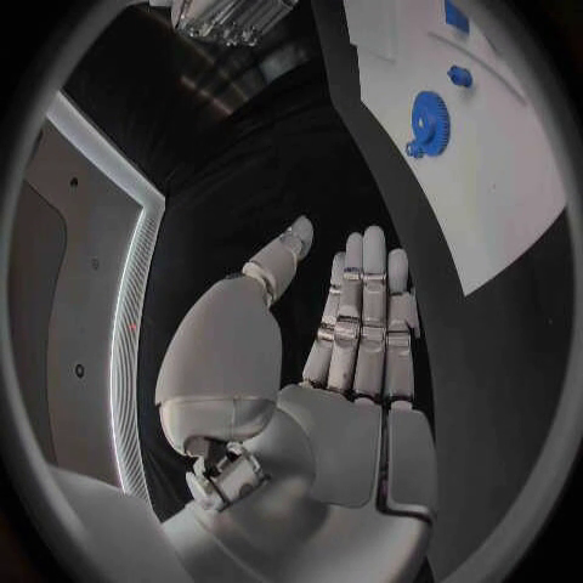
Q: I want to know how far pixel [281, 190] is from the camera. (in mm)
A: Looking through the camera, pixel [281, 190] is about 813 mm away.
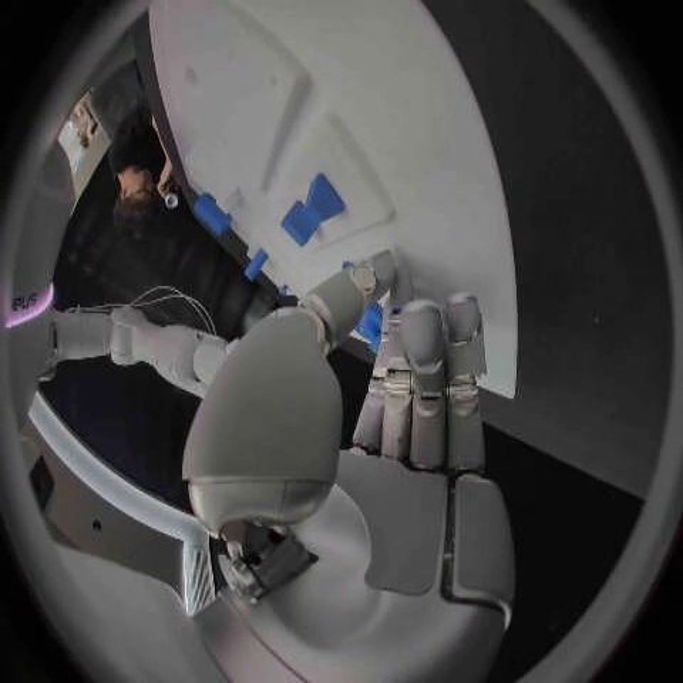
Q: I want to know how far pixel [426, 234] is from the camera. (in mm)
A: Looking through the camera, pixel [426, 234] is about 89 mm away.
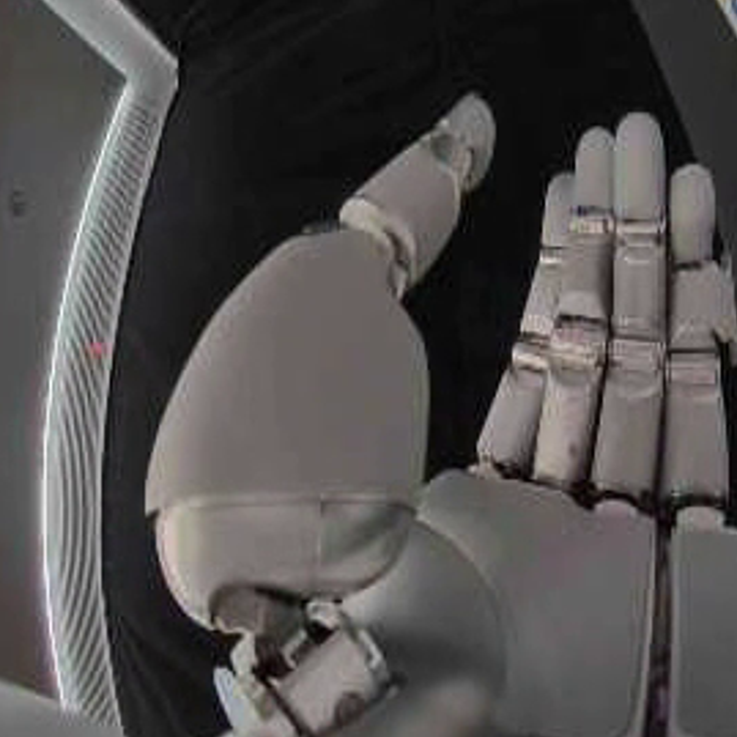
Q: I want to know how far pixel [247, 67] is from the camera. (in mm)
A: Looking through the camera, pixel [247, 67] is about 1108 mm away.
